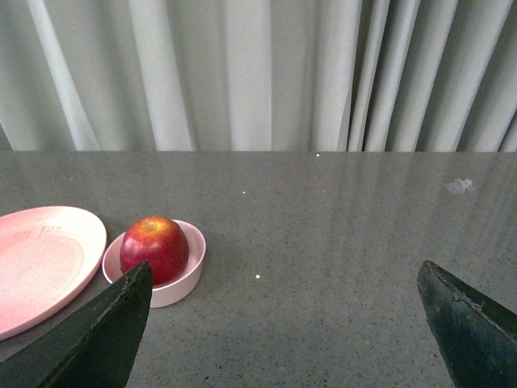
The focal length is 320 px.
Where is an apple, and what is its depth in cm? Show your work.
Position in the image: (155, 238)
Edge pixels: (125, 236), (186, 263)
Size in the image = sqrt((186 - 125)**2 + (263 - 236)**2) = 67 px
Actual size ~ 7.7 cm
Distance = focal length * actual size / size in the image = 320 * 7.7 / 67 = 36.8 cm
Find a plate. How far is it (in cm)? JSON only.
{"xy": [52, 246], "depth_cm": 45.3}
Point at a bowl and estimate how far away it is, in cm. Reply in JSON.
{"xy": [167, 294], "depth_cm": 35.9}
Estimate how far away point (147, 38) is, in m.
0.592
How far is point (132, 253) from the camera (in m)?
0.351
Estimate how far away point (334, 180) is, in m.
0.618
